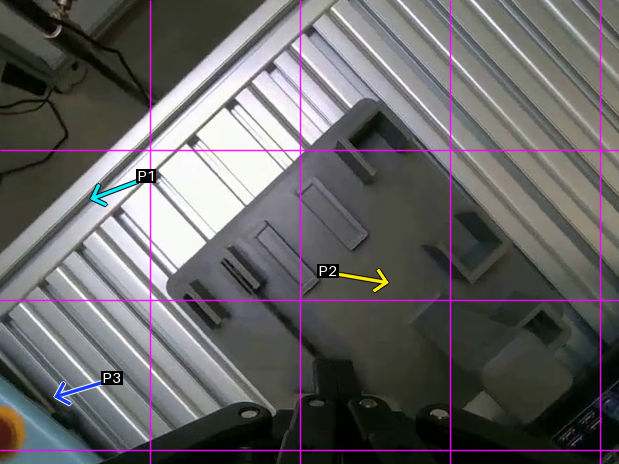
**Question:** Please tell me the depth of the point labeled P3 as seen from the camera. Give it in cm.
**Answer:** 31 centimeters.

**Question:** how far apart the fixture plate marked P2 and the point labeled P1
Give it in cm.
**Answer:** 23 centimeters.

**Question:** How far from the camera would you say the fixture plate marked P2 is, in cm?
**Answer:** 30 centimeters.

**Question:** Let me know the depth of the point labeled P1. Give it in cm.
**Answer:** 32 centimeters.

